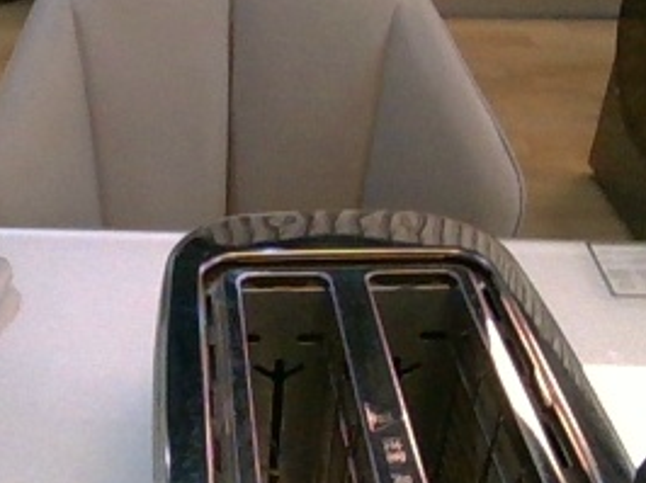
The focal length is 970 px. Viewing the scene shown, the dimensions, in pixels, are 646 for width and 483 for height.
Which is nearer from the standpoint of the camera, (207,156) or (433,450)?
(433,450)

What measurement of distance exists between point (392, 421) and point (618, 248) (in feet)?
1.713

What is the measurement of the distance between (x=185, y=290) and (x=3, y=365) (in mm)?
287

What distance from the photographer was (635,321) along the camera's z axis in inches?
29.18

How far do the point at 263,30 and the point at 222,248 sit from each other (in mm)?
531

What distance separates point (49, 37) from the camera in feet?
2.802

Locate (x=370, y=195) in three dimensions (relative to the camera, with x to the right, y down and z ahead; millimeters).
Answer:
(41, -43, 936)

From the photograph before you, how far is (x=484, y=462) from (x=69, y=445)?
0.287 meters

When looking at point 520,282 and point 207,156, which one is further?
point 207,156

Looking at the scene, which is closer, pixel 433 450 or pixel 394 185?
pixel 433 450

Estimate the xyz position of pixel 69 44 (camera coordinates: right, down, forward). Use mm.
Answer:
(-231, -180, 860)

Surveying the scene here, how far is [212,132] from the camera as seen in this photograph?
0.935 m

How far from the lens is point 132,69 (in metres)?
0.889

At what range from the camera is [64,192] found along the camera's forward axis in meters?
0.869

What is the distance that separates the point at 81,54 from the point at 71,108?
0.166ft

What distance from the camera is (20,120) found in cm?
83.4

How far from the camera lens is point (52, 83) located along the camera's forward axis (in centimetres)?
84.9

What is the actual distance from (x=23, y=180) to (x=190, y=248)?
46.2 cm

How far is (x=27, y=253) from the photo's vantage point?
2.464 feet

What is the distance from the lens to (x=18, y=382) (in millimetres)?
614

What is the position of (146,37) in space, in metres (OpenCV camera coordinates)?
(-0.164, -0.190, 0.889)
